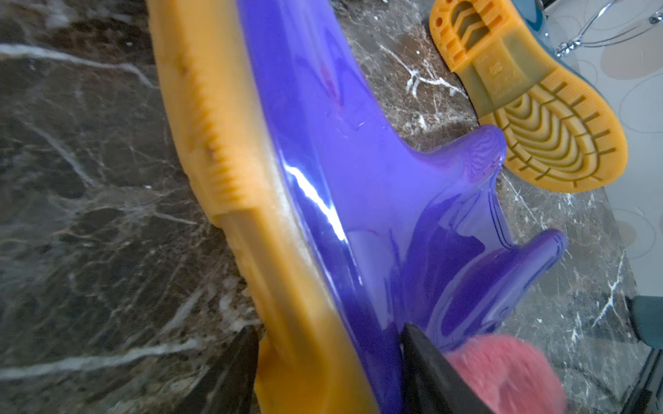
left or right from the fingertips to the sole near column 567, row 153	right
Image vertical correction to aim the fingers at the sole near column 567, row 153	up
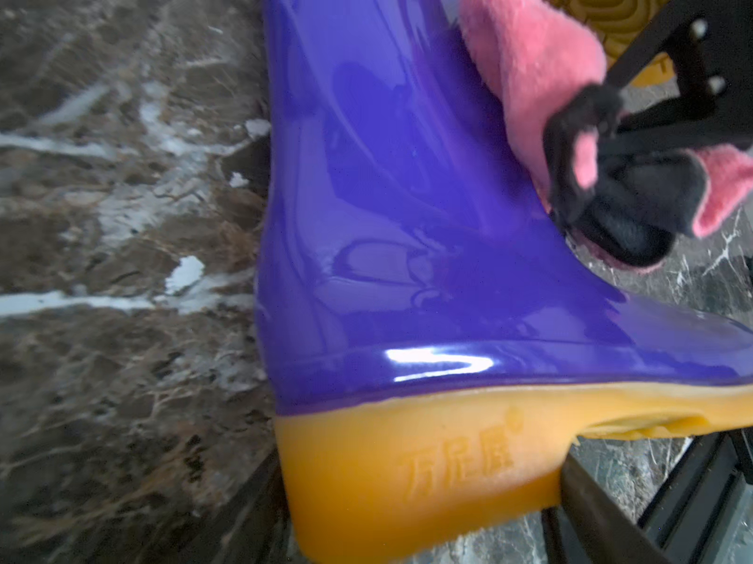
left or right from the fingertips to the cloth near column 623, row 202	right
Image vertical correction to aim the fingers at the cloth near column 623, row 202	up
